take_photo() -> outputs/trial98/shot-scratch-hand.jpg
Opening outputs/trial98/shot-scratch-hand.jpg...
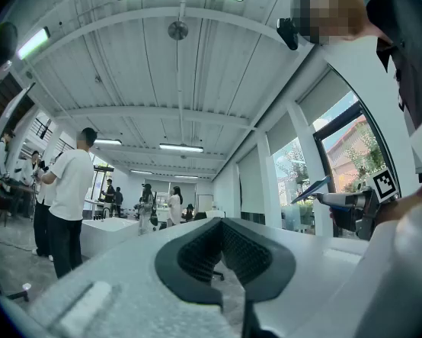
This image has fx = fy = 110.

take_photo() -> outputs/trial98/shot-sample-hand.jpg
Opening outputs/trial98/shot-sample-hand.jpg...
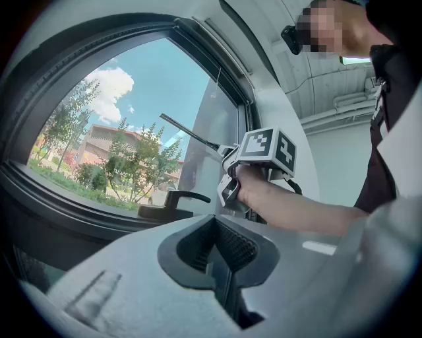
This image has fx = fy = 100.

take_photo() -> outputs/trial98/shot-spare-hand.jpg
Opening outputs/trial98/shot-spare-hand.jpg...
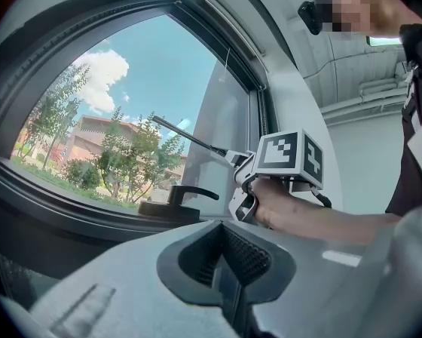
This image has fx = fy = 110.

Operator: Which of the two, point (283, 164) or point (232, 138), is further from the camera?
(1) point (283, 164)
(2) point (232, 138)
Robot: 2
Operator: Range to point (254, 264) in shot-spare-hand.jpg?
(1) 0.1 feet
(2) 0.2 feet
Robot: 2
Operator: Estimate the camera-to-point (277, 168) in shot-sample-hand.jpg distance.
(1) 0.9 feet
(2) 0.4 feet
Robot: 2
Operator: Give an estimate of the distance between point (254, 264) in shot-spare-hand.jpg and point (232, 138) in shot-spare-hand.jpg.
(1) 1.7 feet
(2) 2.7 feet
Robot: 1
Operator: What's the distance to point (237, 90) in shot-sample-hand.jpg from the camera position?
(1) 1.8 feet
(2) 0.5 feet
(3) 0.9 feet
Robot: 1
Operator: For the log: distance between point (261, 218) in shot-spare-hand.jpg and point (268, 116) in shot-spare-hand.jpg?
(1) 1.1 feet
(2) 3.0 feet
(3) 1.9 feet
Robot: 3
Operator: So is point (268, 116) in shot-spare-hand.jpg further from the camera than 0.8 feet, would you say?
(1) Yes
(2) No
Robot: 1
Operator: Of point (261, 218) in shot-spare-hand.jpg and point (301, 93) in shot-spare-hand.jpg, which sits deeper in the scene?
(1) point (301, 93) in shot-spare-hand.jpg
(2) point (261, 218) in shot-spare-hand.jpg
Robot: 1
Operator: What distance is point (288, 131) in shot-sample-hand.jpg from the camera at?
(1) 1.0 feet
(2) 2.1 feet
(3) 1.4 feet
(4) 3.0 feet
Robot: 3
